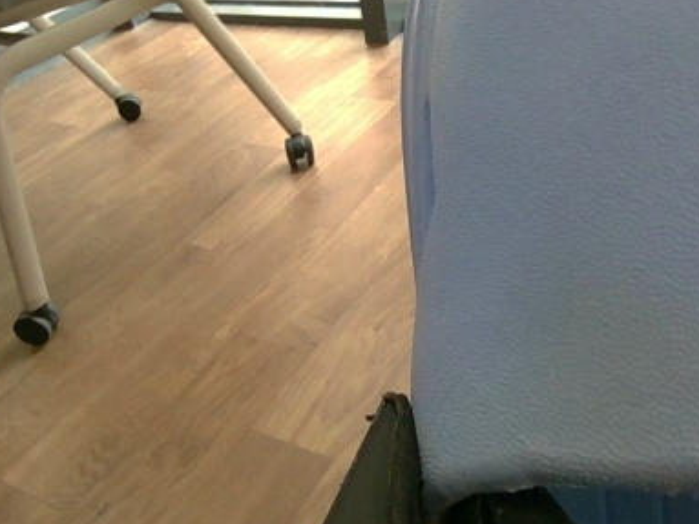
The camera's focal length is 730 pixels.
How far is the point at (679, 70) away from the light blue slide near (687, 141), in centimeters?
0.8 cm

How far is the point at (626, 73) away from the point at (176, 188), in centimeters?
122.8 cm

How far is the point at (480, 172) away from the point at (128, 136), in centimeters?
147.1 cm

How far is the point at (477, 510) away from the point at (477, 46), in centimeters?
5.6 cm

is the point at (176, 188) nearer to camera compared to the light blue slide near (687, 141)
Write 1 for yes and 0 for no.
0

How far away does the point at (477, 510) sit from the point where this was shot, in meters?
0.071 m

